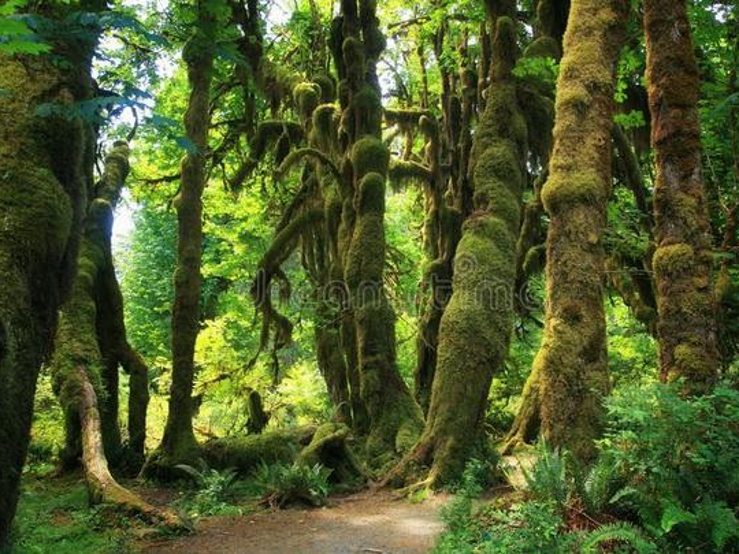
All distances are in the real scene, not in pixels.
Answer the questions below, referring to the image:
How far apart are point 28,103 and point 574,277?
17.5ft

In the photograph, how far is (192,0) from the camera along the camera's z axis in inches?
441

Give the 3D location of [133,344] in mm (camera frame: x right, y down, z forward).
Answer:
(-10135, 2881, 26955)

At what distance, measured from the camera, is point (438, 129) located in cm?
1619

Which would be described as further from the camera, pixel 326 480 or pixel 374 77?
pixel 374 77

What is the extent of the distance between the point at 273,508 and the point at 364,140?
7828 millimetres

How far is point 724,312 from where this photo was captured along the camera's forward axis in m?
9.55

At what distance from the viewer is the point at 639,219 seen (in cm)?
1203

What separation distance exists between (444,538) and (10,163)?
5217mm

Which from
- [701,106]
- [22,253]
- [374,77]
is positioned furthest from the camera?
[374,77]

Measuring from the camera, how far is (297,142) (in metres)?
17.0

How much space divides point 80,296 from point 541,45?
995 centimetres

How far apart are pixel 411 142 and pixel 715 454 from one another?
539 inches

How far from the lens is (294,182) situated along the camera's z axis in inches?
775

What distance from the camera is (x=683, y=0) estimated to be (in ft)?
19.9

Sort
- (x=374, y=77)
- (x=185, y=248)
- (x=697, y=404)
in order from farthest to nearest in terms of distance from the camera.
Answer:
1. (x=374, y=77)
2. (x=185, y=248)
3. (x=697, y=404)

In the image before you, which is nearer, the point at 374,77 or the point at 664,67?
the point at 664,67

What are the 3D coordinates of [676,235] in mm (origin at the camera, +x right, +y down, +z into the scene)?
(2880, -385, 5718)

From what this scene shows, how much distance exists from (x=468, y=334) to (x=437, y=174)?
7211 millimetres

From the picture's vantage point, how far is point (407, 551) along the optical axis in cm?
647

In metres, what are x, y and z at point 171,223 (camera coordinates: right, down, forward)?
(-9.26, -2.50, 29.35)

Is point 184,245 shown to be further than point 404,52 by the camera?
No

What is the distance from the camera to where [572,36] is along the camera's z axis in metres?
6.84
